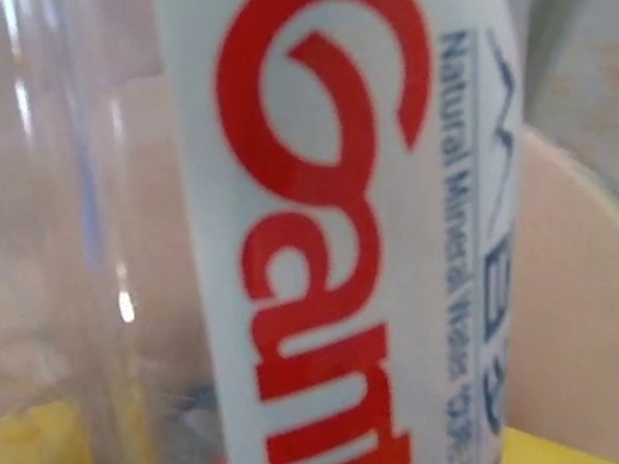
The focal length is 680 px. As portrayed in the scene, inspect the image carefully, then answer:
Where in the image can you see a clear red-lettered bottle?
[217,203]

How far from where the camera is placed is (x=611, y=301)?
0.240 meters

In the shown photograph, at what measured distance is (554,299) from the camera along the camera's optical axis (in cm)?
26.5

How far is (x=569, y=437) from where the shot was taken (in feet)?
0.851

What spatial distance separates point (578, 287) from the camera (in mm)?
253

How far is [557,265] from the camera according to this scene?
0.852 feet

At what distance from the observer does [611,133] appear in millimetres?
603

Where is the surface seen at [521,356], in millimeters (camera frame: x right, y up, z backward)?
(85, -50, -285)

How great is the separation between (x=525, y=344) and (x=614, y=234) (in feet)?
0.219

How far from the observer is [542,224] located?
0.856ft

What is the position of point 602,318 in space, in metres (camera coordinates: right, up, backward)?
(0.100, -0.029, -0.243)

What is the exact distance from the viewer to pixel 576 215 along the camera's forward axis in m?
0.247
